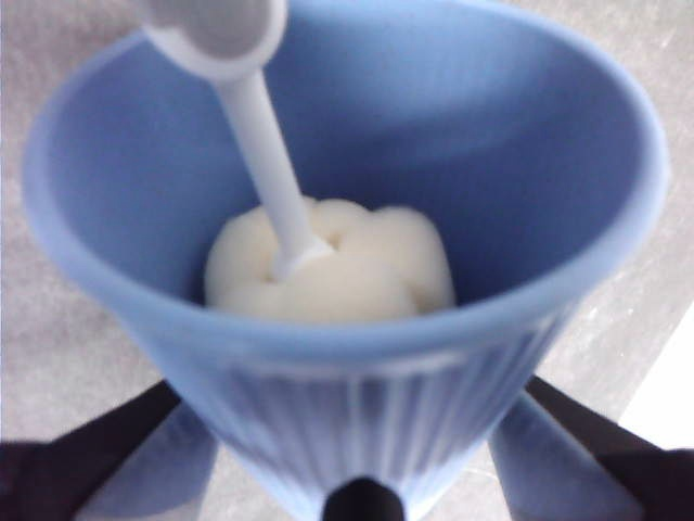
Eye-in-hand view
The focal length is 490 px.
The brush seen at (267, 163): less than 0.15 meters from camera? Yes.
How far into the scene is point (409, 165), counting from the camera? About 0.114 meters.
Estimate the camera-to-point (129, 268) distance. About 0.079 meters.
